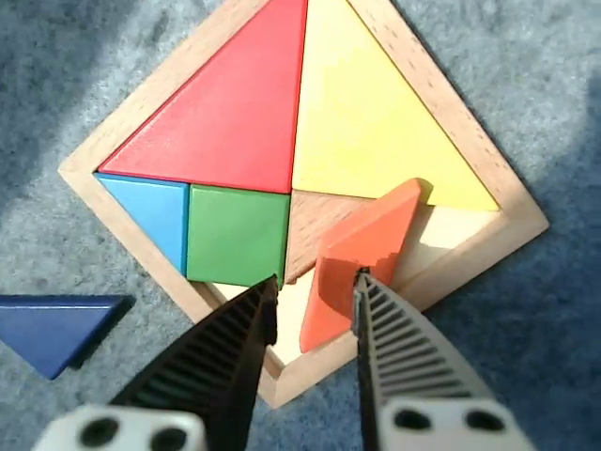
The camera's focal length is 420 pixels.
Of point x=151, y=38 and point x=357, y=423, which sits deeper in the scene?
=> Point x=357, y=423
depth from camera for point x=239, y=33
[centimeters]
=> 13.2 cm
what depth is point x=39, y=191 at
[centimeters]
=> 16.3 cm
